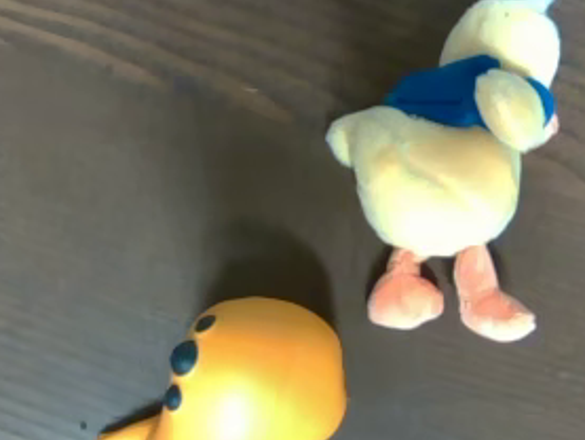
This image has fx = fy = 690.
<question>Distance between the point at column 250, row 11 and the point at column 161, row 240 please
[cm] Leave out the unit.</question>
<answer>11.7</answer>
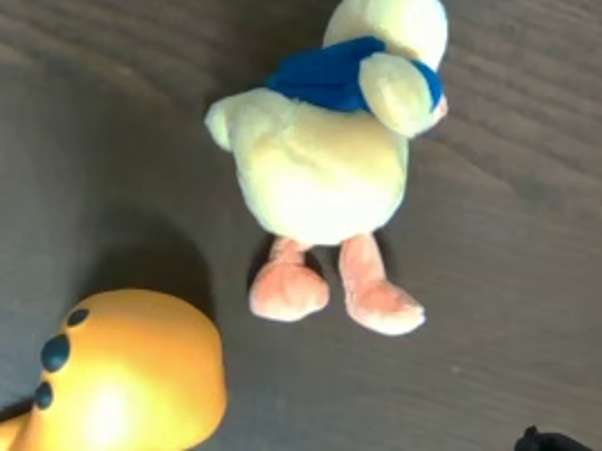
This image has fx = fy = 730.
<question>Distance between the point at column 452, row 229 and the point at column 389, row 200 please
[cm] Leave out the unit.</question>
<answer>7.3</answer>
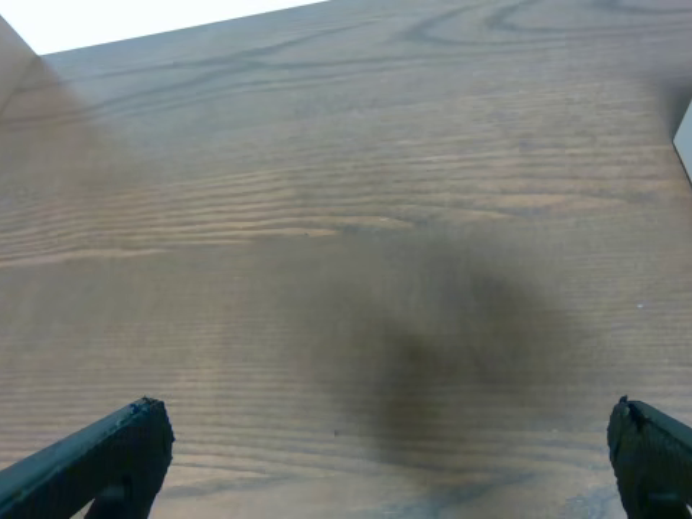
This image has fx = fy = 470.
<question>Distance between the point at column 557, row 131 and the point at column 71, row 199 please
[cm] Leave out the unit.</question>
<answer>46.8</answer>
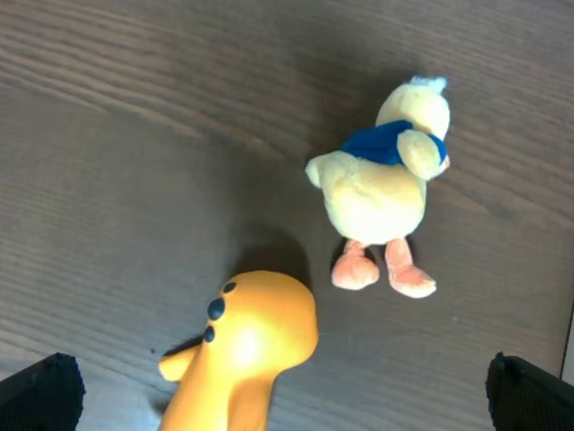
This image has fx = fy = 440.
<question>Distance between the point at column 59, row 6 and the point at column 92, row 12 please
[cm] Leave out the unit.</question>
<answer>2.6</answer>
